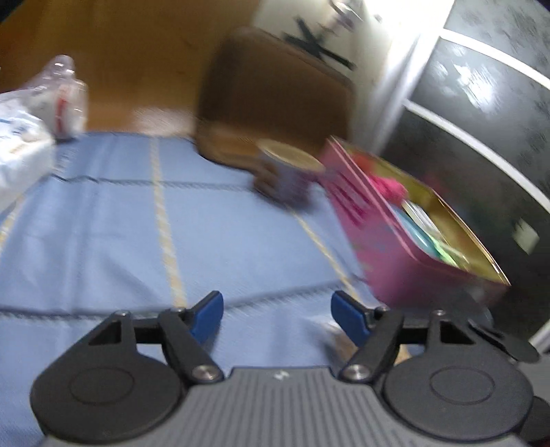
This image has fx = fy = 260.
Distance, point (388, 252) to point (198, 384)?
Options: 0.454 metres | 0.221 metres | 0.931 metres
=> 0.221 metres
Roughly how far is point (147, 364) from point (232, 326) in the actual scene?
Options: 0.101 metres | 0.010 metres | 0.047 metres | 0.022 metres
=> 0.101 metres
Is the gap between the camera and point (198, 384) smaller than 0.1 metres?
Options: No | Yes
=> Yes
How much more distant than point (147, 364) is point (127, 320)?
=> 0.023 metres
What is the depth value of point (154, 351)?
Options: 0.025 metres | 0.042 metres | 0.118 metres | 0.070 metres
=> 0.118 metres
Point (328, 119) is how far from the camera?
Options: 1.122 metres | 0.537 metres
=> 0.537 metres
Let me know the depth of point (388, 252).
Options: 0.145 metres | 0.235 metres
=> 0.235 metres
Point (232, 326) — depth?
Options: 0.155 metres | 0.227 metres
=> 0.155 metres
